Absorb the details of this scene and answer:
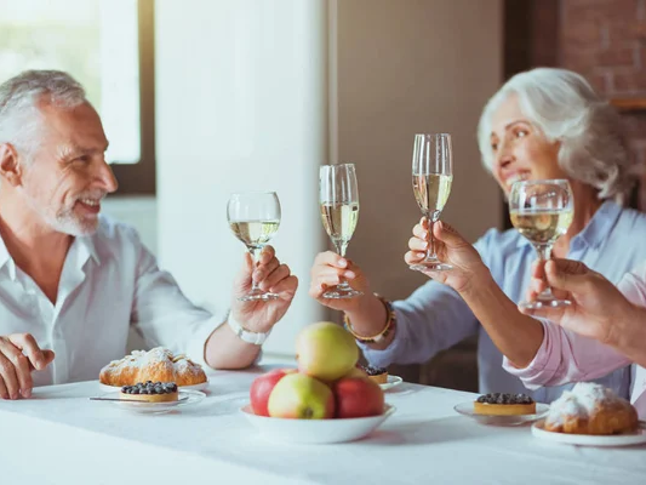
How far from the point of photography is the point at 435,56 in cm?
312

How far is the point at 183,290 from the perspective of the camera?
314cm

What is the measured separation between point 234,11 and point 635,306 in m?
1.85

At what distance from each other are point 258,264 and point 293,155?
1062 millimetres

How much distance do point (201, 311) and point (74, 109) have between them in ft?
1.73

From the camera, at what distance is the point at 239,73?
9.68 feet

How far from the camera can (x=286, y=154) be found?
2.87 metres

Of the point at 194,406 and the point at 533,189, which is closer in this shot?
the point at 533,189

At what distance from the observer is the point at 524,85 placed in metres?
2.46

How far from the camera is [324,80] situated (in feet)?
9.27

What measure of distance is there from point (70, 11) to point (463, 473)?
3031mm

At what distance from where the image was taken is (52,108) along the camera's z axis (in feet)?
7.37

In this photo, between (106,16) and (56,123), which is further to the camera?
(106,16)

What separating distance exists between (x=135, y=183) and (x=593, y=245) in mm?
2108

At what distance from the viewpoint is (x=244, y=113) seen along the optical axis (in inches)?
116

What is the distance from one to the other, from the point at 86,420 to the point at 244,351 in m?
0.56

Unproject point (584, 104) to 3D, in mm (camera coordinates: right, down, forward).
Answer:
(623, -327, 2448)

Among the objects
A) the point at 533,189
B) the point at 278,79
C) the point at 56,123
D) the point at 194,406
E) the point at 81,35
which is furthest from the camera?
the point at 81,35

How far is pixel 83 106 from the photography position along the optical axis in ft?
7.48

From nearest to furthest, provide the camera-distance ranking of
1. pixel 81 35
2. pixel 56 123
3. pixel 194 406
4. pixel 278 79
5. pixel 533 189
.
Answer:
1. pixel 533 189
2. pixel 194 406
3. pixel 56 123
4. pixel 278 79
5. pixel 81 35

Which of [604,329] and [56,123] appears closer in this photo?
[604,329]

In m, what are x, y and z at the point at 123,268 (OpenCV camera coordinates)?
(-0.46, 0.06, 2.39)

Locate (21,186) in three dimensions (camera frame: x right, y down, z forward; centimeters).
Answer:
(-66, -12, 228)
